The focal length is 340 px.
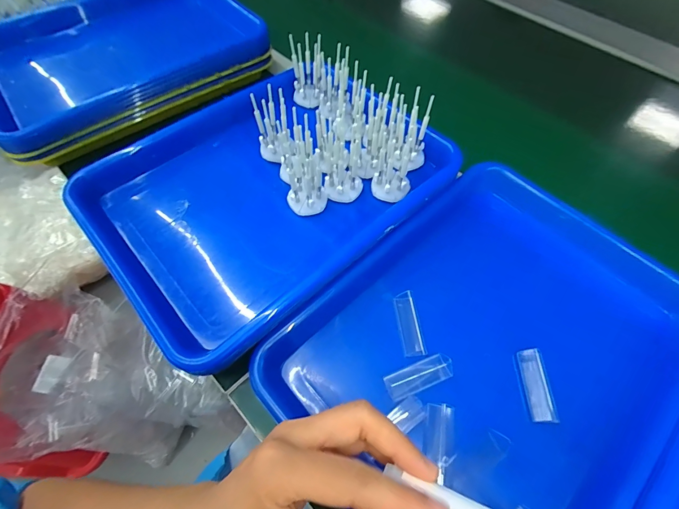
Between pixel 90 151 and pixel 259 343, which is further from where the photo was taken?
pixel 90 151

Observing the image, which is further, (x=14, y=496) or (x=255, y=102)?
(x=255, y=102)

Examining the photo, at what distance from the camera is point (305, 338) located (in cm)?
29.2

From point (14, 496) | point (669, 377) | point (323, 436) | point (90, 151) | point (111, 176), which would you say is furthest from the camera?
point (90, 151)

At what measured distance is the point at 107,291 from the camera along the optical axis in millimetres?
924

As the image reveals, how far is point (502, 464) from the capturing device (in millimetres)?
262

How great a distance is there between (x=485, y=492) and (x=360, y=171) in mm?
298

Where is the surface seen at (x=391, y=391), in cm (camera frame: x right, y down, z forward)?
(4.2, 11.1, 27.6)

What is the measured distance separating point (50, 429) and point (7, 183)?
571mm

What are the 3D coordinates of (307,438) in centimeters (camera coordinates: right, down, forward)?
(-1.7, 9.7, 18.0)

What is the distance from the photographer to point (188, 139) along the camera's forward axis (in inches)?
14.74

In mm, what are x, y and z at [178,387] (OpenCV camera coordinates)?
(-327, 271, 694)

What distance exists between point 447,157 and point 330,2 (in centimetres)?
149.1

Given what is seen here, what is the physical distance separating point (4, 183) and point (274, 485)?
1.005 metres

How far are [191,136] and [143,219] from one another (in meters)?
0.112

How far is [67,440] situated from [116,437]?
79mm

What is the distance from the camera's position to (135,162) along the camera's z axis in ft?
1.122

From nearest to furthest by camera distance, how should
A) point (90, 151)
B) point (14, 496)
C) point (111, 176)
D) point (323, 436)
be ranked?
point (323, 436) < point (14, 496) < point (111, 176) < point (90, 151)

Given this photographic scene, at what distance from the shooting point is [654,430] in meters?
0.239

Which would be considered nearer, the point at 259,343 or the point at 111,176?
the point at 259,343

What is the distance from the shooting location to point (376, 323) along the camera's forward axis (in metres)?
0.305

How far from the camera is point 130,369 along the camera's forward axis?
2.215ft

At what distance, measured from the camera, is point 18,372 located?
58.8cm
